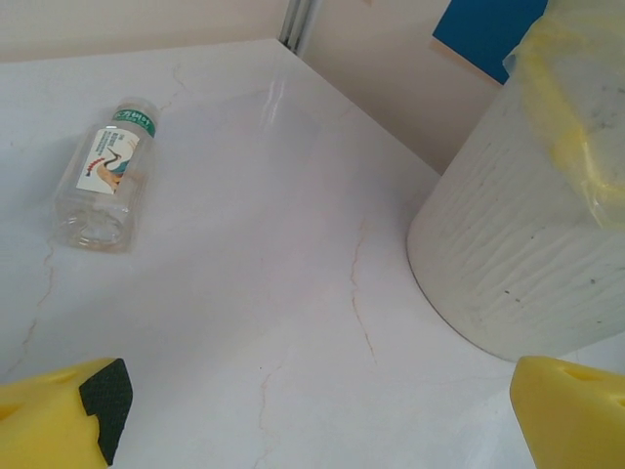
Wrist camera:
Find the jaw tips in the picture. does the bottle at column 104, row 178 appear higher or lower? The bottle at column 104, row 178 is higher in the picture.
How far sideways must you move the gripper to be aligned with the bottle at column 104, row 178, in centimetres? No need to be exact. From here, 16 centimetres left.
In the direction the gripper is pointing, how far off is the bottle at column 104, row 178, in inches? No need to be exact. 8 inches or so.
